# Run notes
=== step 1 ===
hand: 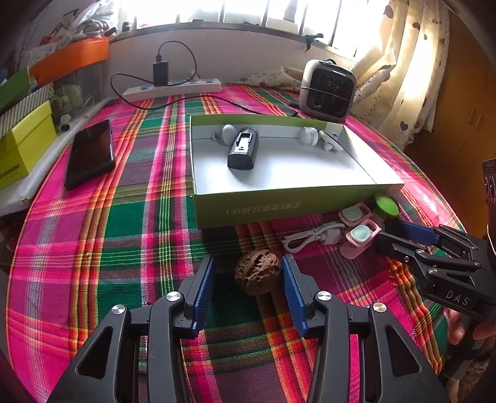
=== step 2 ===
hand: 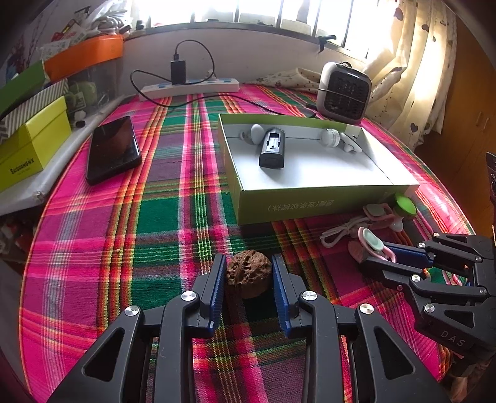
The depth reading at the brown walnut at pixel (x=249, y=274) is 10.2 cm.
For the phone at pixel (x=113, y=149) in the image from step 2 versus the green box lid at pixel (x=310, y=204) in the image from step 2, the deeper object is the phone.
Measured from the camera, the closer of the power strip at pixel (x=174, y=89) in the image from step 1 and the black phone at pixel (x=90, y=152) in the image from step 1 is the black phone.
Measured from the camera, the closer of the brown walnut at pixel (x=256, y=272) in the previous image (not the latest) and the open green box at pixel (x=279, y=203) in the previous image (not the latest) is the brown walnut.
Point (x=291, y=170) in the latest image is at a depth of 20.2 cm.
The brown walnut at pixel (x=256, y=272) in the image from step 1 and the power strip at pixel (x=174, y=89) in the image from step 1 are 45.2 cm apart.
